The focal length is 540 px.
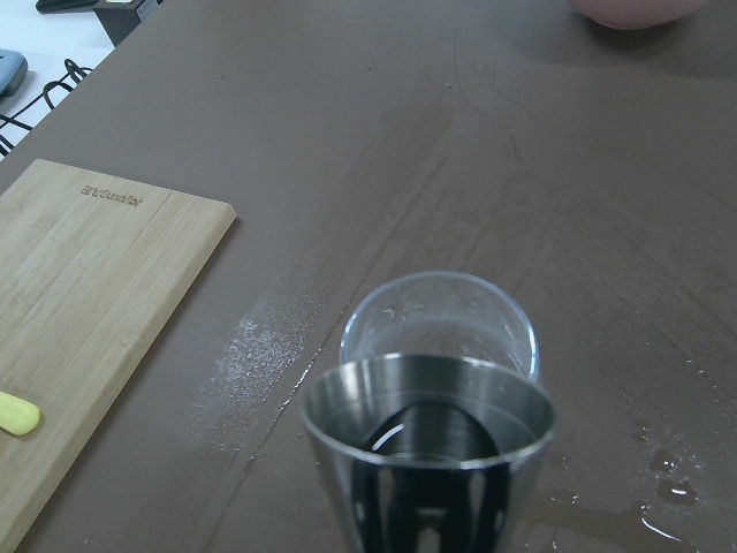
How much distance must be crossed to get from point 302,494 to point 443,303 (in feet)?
0.661

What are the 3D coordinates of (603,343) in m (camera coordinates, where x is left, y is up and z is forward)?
(-0.161, -0.044, 0.367)

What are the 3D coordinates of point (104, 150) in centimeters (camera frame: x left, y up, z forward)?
(27.8, 13.6, 56.2)

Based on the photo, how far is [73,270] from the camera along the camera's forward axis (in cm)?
45.1

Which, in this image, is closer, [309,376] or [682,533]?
[682,533]

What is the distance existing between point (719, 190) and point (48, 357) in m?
0.537

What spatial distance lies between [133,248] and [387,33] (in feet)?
1.214

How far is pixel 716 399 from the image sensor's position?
33.6cm

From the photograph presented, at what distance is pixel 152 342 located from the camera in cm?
41.9

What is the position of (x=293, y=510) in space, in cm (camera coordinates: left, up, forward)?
(4.8, -14.5, 33.5)

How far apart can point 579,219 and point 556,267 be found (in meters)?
0.052

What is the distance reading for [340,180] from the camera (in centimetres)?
49.1

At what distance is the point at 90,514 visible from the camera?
1.152 ft

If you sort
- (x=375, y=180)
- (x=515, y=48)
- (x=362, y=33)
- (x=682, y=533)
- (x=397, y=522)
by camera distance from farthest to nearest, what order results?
(x=362, y=33) → (x=515, y=48) → (x=375, y=180) → (x=682, y=533) → (x=397, y=522)

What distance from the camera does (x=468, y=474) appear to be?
16.1 centimetres

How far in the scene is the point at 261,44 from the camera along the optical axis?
636 mm

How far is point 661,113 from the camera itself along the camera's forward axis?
0.482 meters

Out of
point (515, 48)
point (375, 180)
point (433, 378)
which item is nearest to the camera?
point (433, 378)

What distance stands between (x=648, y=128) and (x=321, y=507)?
415 millimetres

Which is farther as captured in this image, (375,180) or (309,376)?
(375,180)

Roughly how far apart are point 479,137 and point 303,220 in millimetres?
181

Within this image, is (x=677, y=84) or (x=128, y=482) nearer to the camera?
(x=128, y=482)

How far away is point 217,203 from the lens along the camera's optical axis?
472 mm
